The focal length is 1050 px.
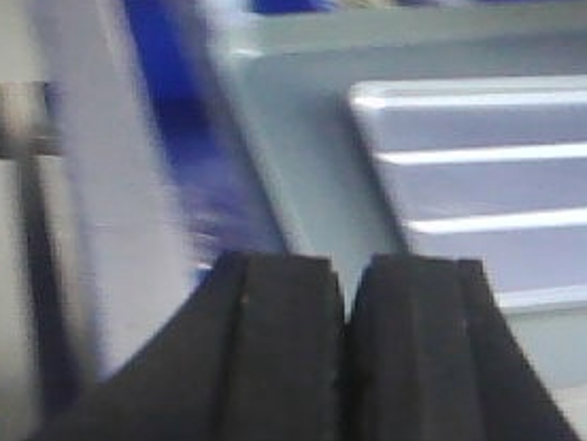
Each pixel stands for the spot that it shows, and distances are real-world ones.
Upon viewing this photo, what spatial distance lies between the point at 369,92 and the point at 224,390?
42.5 centimetres

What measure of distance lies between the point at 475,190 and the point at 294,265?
1.191 feet

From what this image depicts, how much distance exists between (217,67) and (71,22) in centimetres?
7.7

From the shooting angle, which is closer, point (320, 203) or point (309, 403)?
point (309, 403)

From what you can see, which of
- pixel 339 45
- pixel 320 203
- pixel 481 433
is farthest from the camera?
pixel 339 45

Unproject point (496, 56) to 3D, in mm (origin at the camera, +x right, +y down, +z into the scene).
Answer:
(109, -88, 557)

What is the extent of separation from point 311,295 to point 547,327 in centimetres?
32.2

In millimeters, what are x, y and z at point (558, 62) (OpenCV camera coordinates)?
(143, -85, 560)

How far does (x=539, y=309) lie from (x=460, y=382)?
33.5cm

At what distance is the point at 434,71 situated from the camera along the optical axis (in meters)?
0.536

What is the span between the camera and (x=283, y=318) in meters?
0.102

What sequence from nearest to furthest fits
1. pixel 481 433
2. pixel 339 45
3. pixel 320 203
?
pixel 481 433, pixel 320 203, pixel 339 45

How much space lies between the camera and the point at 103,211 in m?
0.416

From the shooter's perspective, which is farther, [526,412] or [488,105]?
[488,105]

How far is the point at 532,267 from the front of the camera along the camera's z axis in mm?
436

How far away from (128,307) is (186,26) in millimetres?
236

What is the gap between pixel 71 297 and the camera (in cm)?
39.6

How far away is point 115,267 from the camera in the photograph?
0.391 m

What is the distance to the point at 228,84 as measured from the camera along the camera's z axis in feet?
1.670

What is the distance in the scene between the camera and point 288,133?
482 millimetres

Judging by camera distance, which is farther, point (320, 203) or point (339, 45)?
point (339, 45)

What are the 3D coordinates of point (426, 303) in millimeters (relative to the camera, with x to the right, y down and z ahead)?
(13, 8, 105)

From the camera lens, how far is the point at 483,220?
1.481ft
